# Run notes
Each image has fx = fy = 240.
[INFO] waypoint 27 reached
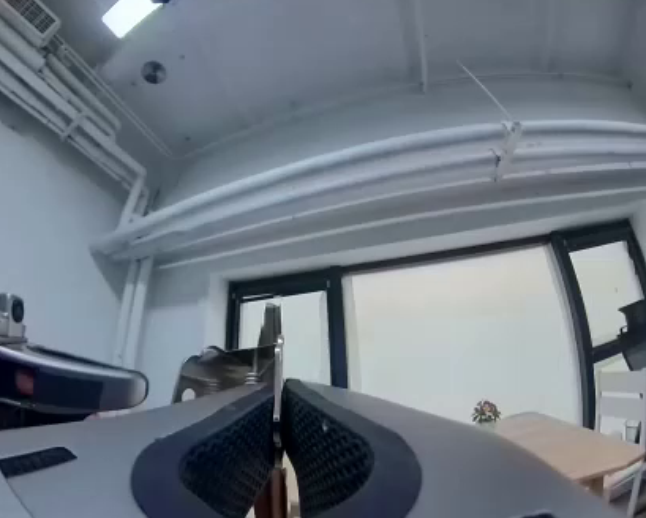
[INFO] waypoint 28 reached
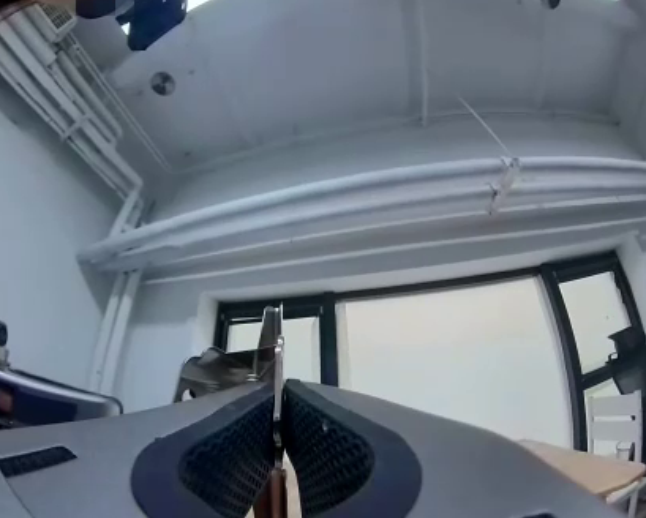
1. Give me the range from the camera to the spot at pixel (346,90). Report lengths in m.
1.78
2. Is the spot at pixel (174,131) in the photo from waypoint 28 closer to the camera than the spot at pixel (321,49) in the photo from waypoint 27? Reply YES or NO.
NO
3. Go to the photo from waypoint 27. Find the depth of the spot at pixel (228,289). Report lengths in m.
1.87
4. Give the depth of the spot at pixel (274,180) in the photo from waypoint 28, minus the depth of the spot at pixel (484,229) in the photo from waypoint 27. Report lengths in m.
0.57
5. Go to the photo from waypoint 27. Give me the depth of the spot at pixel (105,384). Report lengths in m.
0.10
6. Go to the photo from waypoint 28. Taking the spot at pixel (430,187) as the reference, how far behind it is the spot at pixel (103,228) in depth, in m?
0.59
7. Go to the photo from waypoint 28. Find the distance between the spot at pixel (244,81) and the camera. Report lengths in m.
1.61
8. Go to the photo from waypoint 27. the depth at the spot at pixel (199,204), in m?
1.24
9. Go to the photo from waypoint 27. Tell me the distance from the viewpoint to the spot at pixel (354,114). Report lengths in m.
1.80
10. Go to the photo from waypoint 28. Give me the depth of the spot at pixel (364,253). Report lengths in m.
1.52
